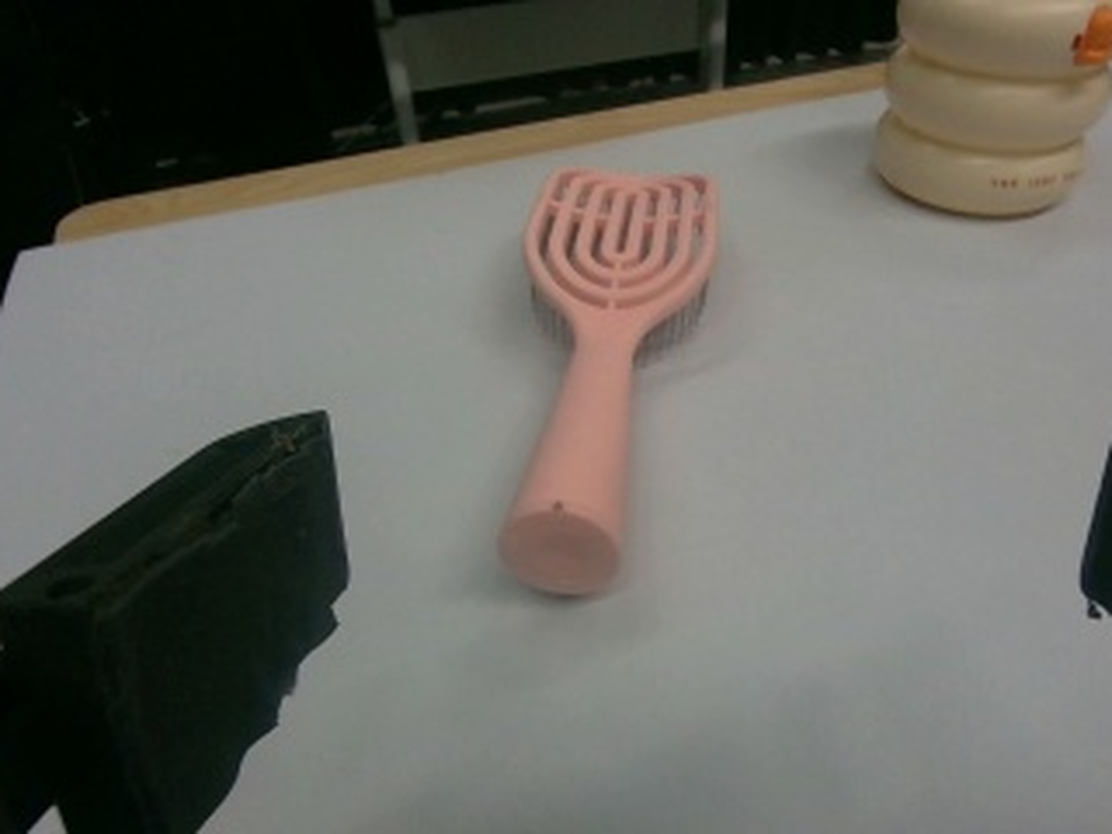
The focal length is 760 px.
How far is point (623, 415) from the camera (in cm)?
22.1
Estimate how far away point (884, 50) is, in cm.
237.7
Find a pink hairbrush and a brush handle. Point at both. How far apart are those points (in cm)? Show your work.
Pink hairbrush: pixel (620, 234), depth ≈ 28.6 cm
Brush handle: pixel (564, 529), depth ≈ 17.9 cm
Gap across the image ≈ 9.7 cm
Depth gap = 28.6 − 17.9 = 10.7 cm
Straight-line distance = √(gap across the image² + depth gap²) = √(9.7² + 10.7²) = 14.4 cm
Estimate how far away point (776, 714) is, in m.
0.177
